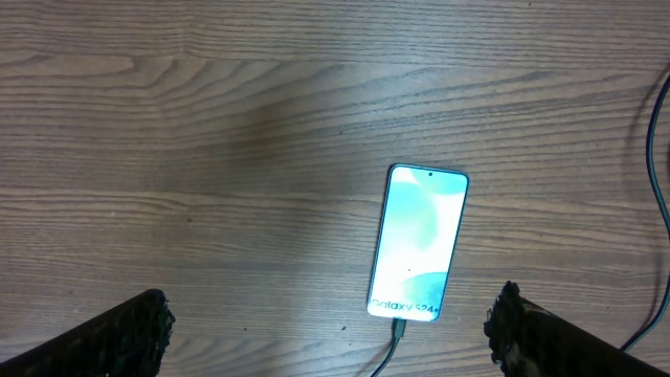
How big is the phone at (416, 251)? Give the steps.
True size ≈ 15.8 cm
Endpoints: (405, 318), (430, 167)
Size in the image = √((430 − 405)² + (318 − 167)²) = 153 px
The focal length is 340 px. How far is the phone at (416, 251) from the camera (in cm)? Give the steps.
Depth = focal length × true size / size in the image = 340 × 15.8 / 153 = 35.1 cm
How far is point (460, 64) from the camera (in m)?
0.30
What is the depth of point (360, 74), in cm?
30.4
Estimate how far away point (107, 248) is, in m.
0.34
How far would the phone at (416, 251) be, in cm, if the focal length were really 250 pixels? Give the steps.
Depth = focal length × true size / size in the image = 250 × 15.8 / 153 = 25.8 cm
